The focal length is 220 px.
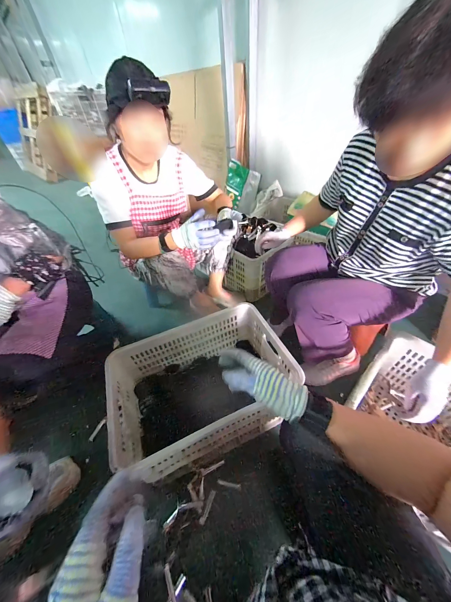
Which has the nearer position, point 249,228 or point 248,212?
point 249,228

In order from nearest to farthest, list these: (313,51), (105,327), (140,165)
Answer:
1. (140,165)
2. (105,327)
3. (313,51)

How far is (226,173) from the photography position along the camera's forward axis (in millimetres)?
1577

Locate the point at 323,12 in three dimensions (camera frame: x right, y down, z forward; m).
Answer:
(0.493, -1.446, 1.103)

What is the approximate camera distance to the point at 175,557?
0.580 metres

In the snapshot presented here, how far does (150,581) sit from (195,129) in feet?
8.393

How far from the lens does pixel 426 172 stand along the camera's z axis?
542 millimetres

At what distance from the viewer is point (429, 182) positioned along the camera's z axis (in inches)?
21.50

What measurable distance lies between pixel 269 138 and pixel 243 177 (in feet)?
1.464

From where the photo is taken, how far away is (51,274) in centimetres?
71.1

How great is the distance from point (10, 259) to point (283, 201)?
155.8 centimetres

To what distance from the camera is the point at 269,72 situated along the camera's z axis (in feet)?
4.513

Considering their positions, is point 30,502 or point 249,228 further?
point 249,228

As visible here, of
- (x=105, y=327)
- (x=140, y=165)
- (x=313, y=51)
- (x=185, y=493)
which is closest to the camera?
(x=185, y=493)

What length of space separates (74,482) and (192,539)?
16.76 inches

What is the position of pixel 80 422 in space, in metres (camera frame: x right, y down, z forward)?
(-0.542, 0.454, 0.822)

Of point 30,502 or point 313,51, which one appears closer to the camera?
point 30,502

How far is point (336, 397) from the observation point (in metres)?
0.892

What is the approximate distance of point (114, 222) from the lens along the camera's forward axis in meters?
0.829

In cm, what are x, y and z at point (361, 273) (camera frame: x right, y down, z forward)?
(45.4, -9.3, 73.4)

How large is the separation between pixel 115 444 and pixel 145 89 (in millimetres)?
890

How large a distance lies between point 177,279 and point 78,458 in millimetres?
703

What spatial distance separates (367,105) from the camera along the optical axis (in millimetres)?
434
